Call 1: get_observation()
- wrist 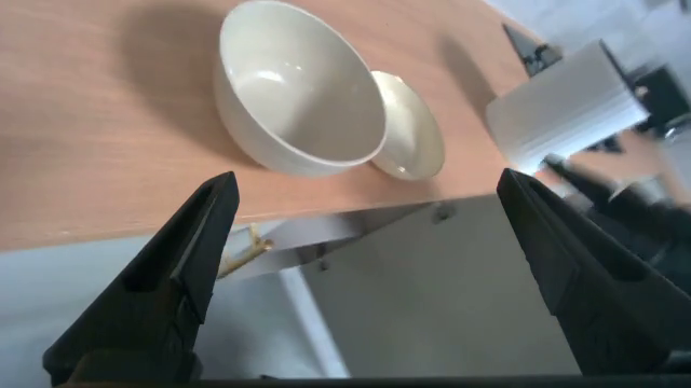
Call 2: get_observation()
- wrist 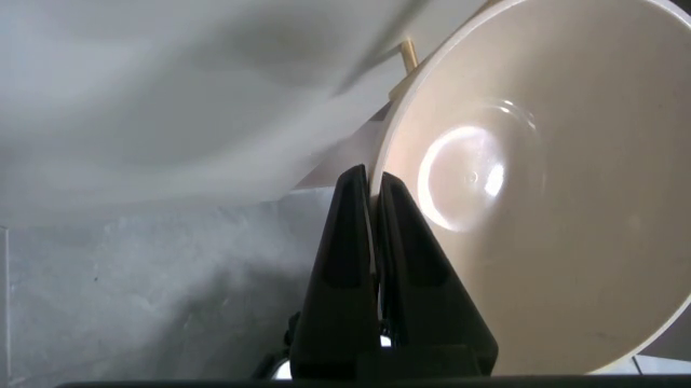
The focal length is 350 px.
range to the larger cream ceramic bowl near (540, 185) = 169mm
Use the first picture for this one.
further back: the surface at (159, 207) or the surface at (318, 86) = the surface at (318, 86)
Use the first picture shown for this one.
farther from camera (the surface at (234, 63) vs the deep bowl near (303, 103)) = the deep bowl near (303, 103)
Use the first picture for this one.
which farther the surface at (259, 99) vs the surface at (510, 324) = the surface at (510, 324)
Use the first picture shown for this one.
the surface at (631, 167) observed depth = 1232mm
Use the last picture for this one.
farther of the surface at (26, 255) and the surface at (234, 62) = the surface at (26, 255)
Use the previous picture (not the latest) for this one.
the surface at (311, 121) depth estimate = 324mm
